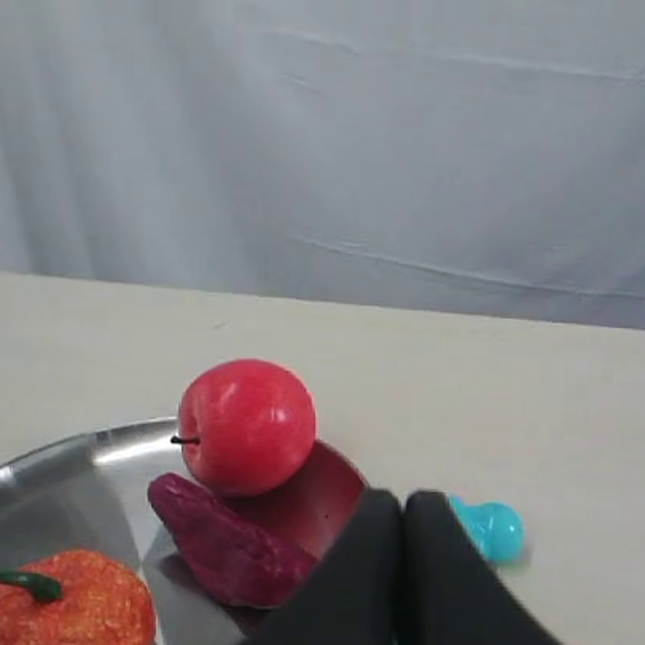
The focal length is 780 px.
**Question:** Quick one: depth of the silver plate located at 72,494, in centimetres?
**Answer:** Around 47.4 cm

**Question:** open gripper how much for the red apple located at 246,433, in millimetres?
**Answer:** Around 79 mm

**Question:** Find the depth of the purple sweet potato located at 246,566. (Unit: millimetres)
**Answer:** Around 381 mm

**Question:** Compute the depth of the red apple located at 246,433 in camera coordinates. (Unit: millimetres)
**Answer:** Around 436 mm

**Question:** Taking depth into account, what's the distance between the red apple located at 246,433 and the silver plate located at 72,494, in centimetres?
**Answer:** Around 12.3 cm

